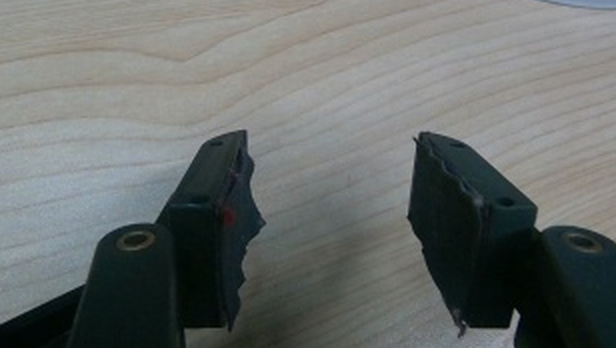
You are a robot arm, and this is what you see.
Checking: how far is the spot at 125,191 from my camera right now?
Approx. 0.121 meters.
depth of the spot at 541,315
Approx. 0.070 meters.
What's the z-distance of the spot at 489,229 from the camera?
Approx. 0.074 meters.
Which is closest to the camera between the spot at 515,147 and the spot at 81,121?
The spot at 81,121.
